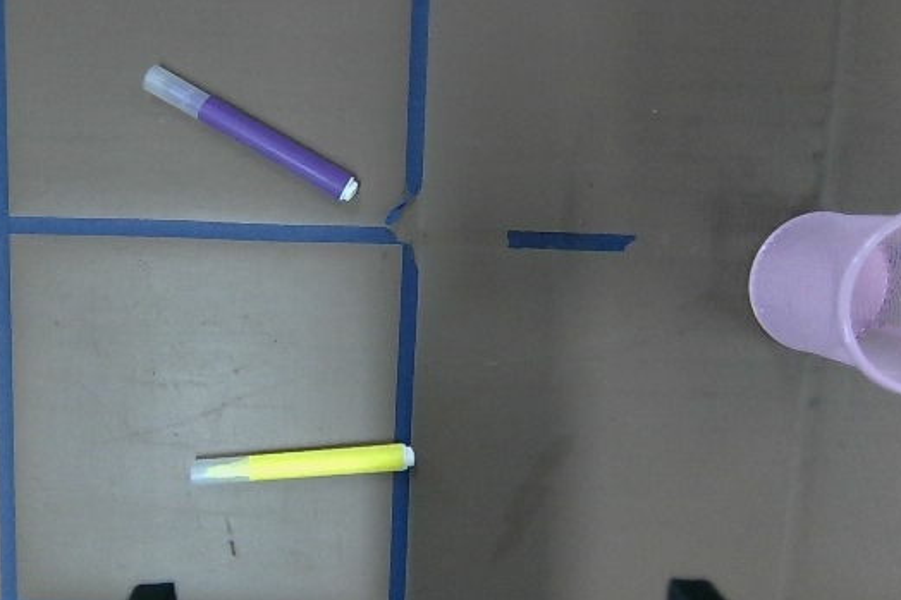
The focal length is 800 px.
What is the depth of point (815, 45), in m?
0.45
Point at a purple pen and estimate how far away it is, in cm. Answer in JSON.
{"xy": [250, 134], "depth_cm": 45.0}
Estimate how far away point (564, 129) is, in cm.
45.6
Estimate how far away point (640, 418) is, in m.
0.48
